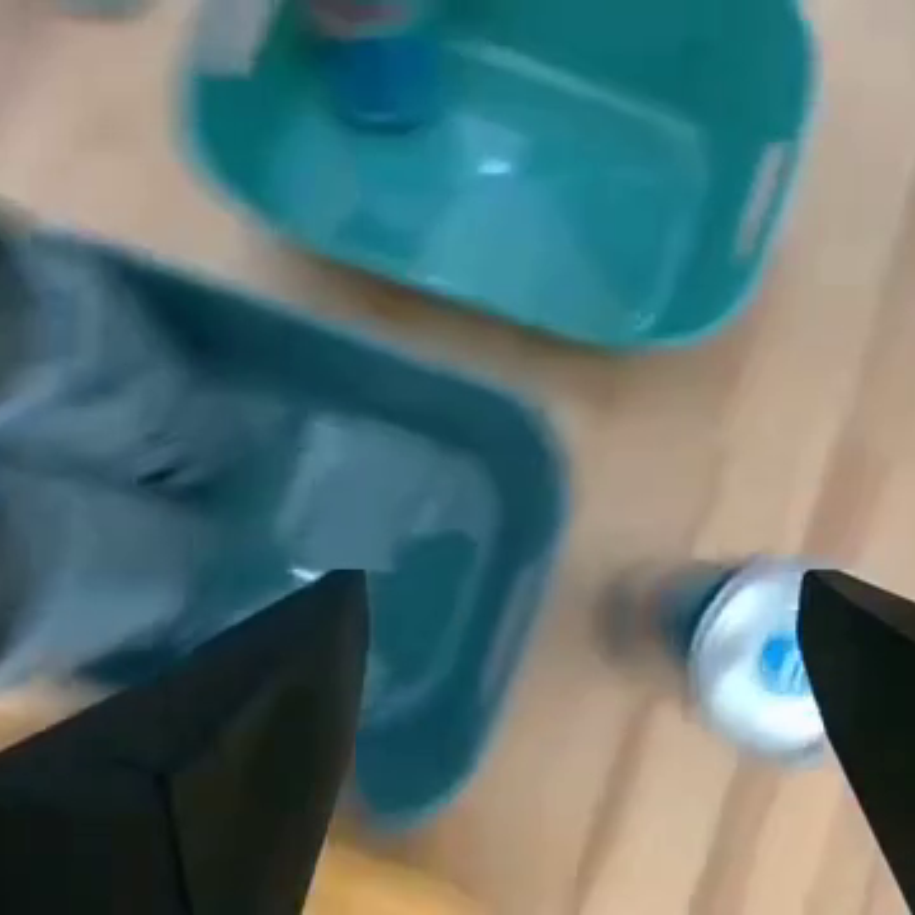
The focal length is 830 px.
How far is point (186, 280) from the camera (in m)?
0.262
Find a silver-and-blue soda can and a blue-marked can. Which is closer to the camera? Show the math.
Silver-and-blue soda can: pixel (379, 41), depth ≈ 29.5 cm
Blue-marked can: pixel (740, 598), depth ≈ 21.2 cm
Depths: 21.2 < 29.5
Closer to the camera: blue-marked can
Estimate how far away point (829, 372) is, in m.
0.363
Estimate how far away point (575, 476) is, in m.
0.348
